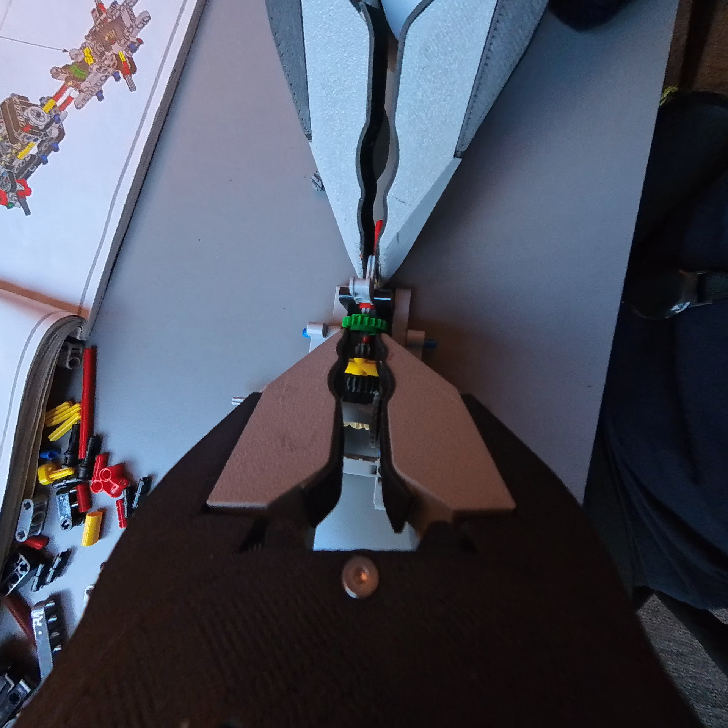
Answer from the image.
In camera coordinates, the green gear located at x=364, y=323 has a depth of 13.9 cm.
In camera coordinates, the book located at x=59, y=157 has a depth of 18.6 cm.
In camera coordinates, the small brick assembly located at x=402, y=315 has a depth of 15.8 cm.
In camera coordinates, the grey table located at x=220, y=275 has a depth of 18.0 cm.
